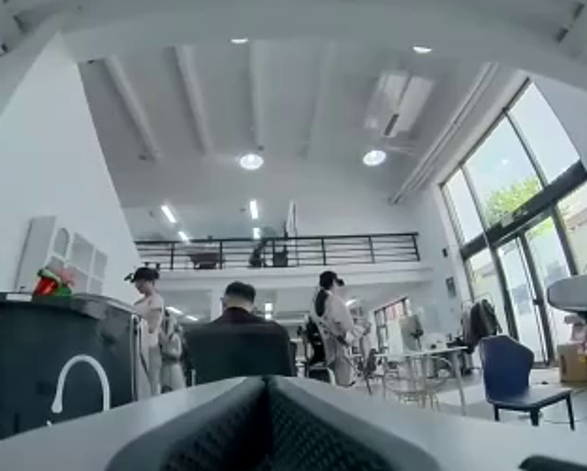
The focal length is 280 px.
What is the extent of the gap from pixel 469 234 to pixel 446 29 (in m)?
6.299

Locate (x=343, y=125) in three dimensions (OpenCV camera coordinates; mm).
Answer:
(1323, -2860, 7167)

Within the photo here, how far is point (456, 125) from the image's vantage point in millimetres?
5775

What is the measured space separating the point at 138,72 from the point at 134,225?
157.03 inches

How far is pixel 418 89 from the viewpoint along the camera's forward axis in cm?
560.2

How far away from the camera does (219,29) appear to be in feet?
4.360

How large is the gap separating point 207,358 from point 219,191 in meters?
6.784

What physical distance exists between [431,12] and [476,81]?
15.604 feet

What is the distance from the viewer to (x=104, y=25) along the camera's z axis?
1.144m

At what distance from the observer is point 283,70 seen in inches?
221.63

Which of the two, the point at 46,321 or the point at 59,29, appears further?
the point at 59,29

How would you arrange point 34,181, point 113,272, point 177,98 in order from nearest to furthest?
point 34,181 < point 113,272 < point 177,98

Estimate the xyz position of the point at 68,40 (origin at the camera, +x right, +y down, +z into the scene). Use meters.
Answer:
(-1.253, -1.131, 1.151)

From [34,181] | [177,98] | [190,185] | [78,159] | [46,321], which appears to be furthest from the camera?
[190,185]

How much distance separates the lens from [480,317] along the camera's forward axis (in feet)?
17.350

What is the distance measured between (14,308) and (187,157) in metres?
7.567

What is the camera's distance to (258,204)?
25.626ft

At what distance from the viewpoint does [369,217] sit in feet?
26.586

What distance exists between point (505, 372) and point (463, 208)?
601.7 centimetres

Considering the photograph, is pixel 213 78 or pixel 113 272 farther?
pixel 213 78

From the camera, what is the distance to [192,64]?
527.4 cm

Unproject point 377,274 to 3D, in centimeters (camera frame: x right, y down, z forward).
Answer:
(219.4, 100.3, 734.5)

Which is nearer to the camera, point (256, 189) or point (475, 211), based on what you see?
point (475, 211)
